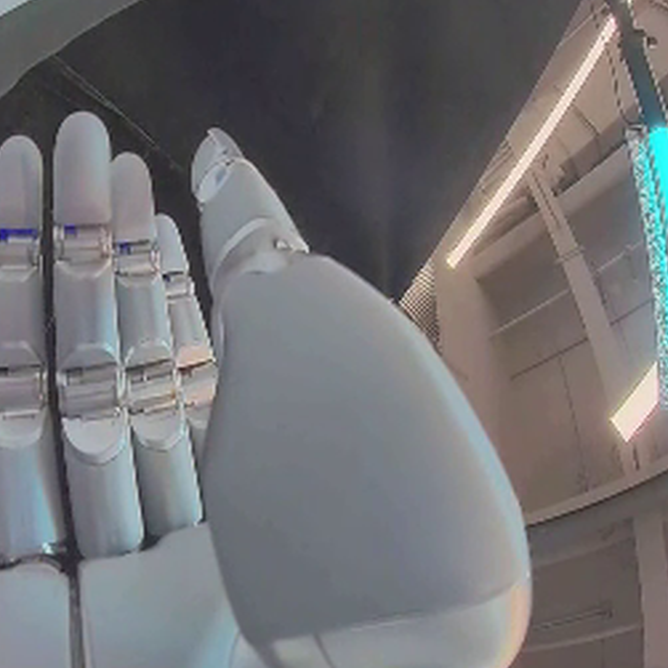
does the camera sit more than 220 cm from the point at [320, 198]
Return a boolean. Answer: False
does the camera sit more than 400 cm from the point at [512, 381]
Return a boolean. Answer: False
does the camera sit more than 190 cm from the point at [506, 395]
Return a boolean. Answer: True
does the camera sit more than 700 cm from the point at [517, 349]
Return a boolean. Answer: False
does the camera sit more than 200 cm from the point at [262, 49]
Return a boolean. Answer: False
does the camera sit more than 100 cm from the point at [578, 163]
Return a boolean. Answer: True
